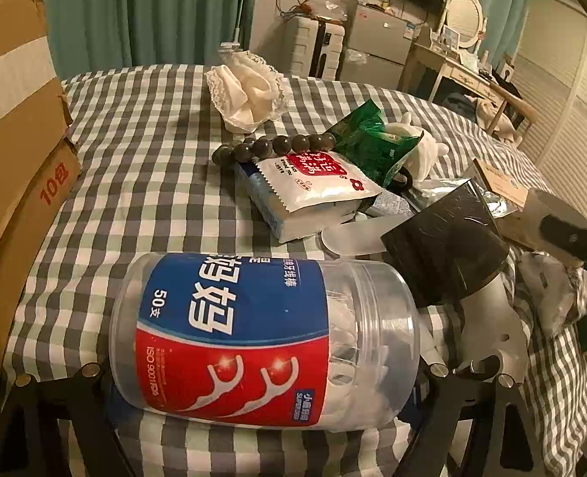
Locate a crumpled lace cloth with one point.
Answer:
(248,93)

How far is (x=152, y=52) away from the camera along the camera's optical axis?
133.8 centimetres

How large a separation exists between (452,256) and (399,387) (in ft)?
0.272

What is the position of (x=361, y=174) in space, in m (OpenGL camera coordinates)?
(0.044, 0.041, -0.164)

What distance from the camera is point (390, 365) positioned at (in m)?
0.071

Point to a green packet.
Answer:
[370,142]

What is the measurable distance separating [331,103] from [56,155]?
0.255m

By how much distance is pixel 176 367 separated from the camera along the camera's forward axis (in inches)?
2.51

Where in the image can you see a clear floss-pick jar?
(266, 340)

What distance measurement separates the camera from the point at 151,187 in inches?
6.19

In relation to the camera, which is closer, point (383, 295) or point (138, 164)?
point (383, 295)

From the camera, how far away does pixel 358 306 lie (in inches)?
3.08

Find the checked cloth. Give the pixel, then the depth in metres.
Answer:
(153, 155), 0.176 metres

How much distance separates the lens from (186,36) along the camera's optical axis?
1313 millimetres

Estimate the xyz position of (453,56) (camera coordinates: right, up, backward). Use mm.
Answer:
(1140, 1232, -1255)

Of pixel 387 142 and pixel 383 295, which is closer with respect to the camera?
pixel 383 295

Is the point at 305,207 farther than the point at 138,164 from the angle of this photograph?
No

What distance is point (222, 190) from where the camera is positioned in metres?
0.166

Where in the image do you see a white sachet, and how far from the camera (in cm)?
(318, 181), 14.6 cm

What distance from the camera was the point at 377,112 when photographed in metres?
0.183

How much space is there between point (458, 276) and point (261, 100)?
0.619 ft

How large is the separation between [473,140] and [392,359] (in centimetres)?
34.3
